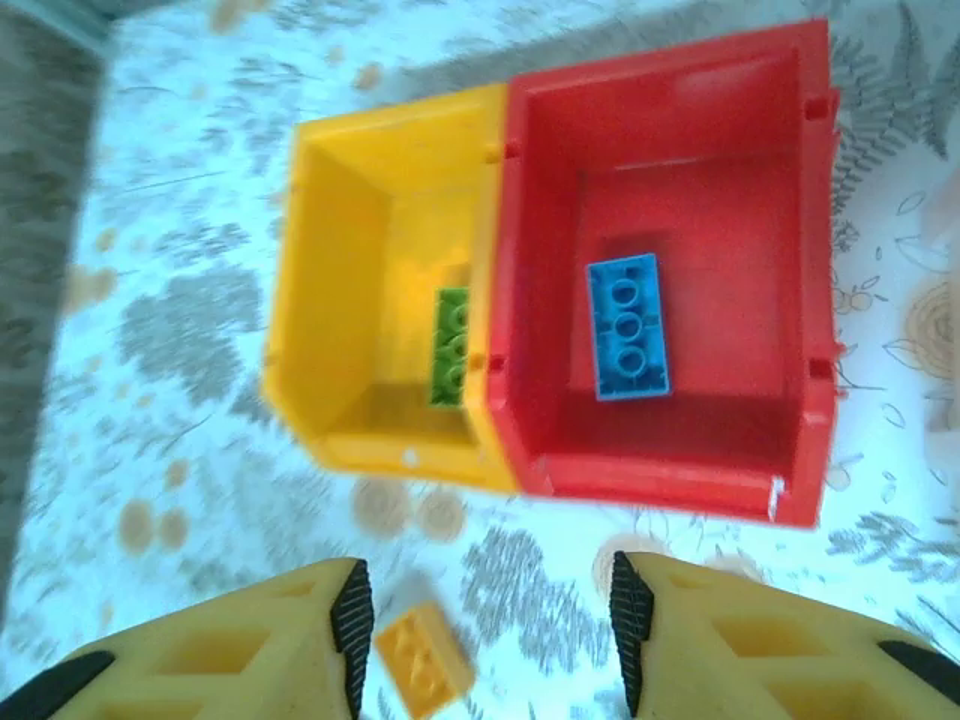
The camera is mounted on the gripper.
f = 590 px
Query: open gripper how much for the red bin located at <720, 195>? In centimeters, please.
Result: 11.9 centimeters
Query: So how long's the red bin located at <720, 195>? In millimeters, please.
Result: 179 millimeters
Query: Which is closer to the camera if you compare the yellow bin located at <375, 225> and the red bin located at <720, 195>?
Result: the red bin
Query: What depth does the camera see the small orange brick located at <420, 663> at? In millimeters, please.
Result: 291 millimeters
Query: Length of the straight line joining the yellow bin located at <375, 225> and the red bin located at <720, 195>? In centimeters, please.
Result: 18.8 centimeters
